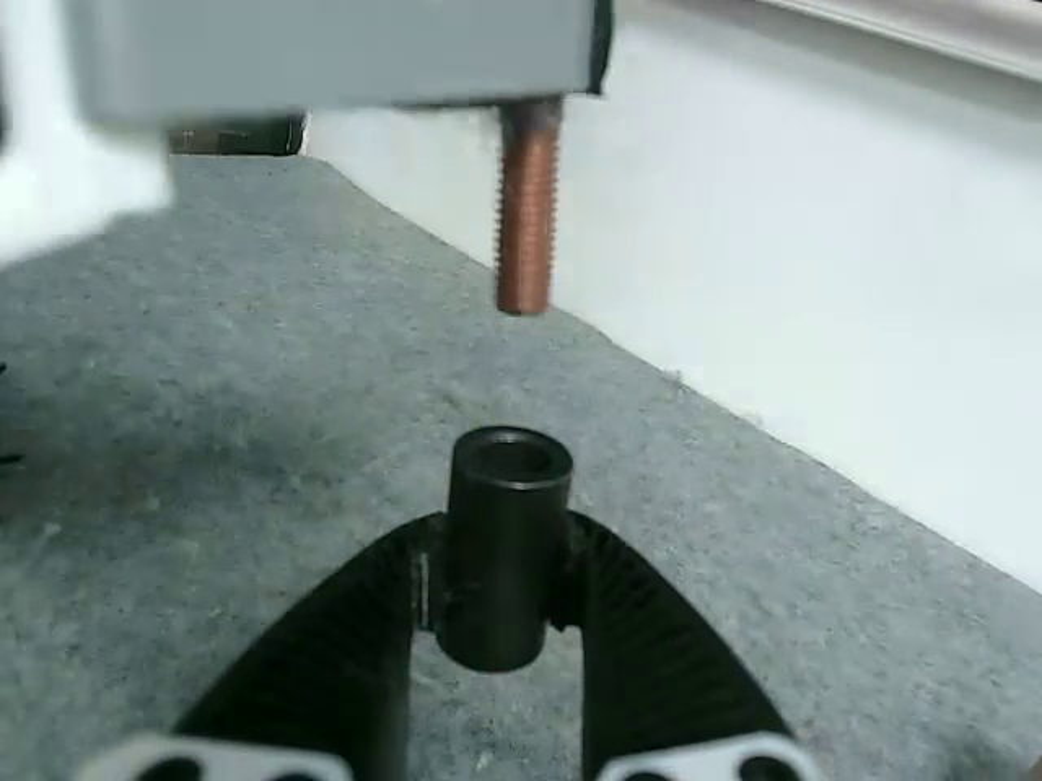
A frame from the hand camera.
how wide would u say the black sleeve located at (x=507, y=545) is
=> From the image, the width of the black sleeve located at (x=507, y=545) is estimated at 0.020 metres.
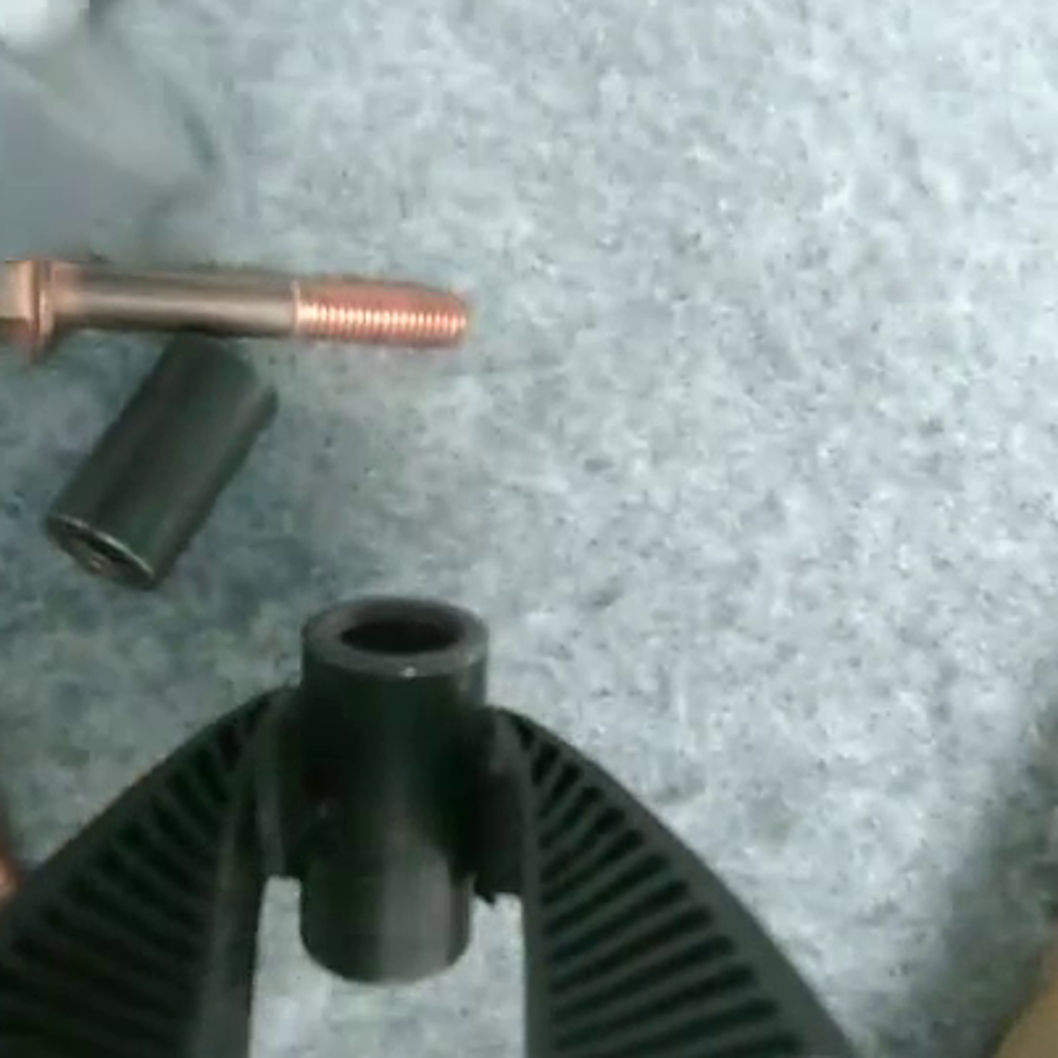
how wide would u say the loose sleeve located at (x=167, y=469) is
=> From the image, the width of the loose sleeve located at (x=167, y=469) is estimated at 0.018 metres.
